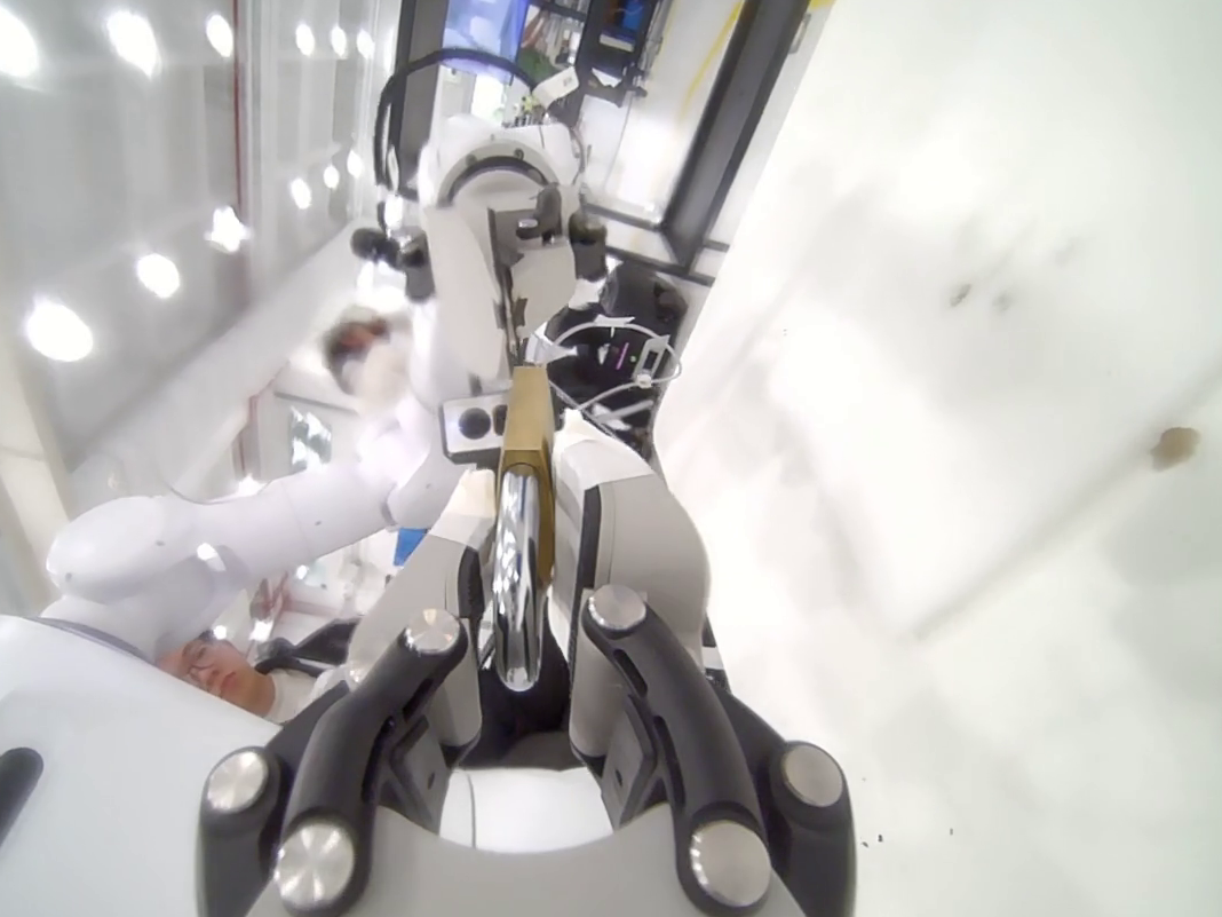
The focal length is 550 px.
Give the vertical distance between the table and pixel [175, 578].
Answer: 16.9 inches
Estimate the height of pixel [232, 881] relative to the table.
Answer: 8.4 inches
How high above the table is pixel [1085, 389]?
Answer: 0.0 inches
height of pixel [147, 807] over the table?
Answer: 13.2 inches
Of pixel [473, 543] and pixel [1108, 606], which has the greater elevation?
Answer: pixel [473, 543]
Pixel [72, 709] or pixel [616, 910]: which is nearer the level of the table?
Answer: pixel [616, 910]
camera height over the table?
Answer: 7.8 inches
